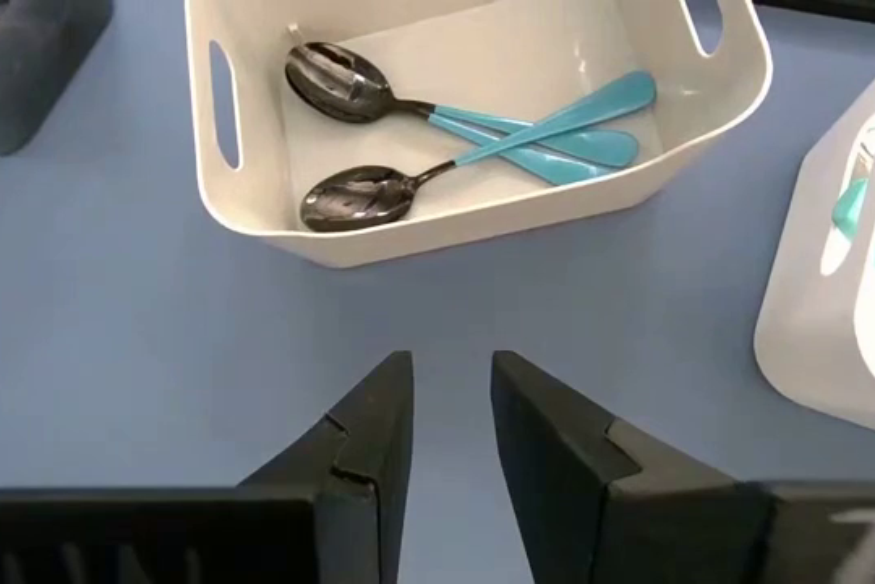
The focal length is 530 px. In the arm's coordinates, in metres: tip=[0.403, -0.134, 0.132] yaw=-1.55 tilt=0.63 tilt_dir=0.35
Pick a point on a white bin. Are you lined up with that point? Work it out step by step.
White bin: pixel (708, 137)
Spot straight below the gripper: (508, 398)
Gap right in the picture ~ 0.071 m
Gap up in the picture ~ 0.079 m
Picture right, in the arm's axes = (cos(yaw), sin(yaw)) = (cos(-1.55), sin(-1.55)) = (0.021, -1.000)
Picture up, in the arm's axes = (-sin(yaw), cos(yaw)) = (1.000, 0.021)
Move = gap right * picture right + gap up * picture up = 0.071 * (0.021, -1.000) + 0.079 * (1.000, 0.021) = (0.080, -0.069) m
Goal = tip + move = (0.403, -0.134) + (0.080, -0.069) = (0.483, -0.203) m
Distance to move = sqrt(0.080**2 + (-0.069)**2) = 0.106 m
Lined up (within 0.02 m)? 0.106 >= 0.02, so no
